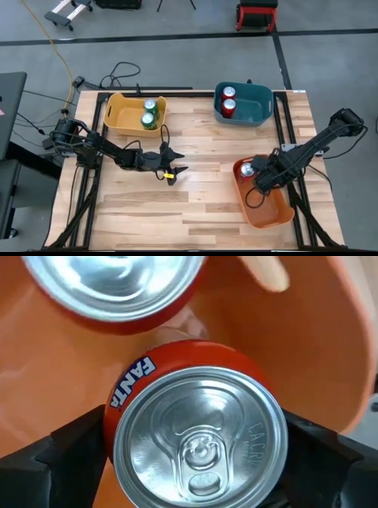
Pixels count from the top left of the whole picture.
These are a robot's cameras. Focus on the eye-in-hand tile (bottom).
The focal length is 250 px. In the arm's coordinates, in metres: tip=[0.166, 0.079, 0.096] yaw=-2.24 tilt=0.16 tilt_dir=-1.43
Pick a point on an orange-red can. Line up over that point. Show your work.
Orange-red can: at (197, 435)
Where the gripper would land: (186, 416)
Gap right in the image: about -0.003 m
Gap up in the image: about 0.008 m (measured in the arm's xy plane; from this camera angle, the point appears below the landing spot)
Image right, in the arm's axes = (cos(yaw), sin(yaw)) = (cos(-2.24), sin(-2.24)) = (-0.620, -0.784)
Image up, in the arm's axes = (-sin(yaw), cos(yaw)) = (0.784, -0.620)
Move = gap right * image right + gap up * image up = -0.003 * (-0.620, -0.784) + 0.008 * (0.784, -0.620) = (0.008, -0.003) m
Goal = tip + move = (0.166, 0.079) + (0.008, -0.003) = (0.174, 0.076) m
Distance to move = sqrt(0.008^2 + (-0.003)^2) = 0.009 m
Lined up already (within 0.02 m)? 0.009 < 0.02, so yes
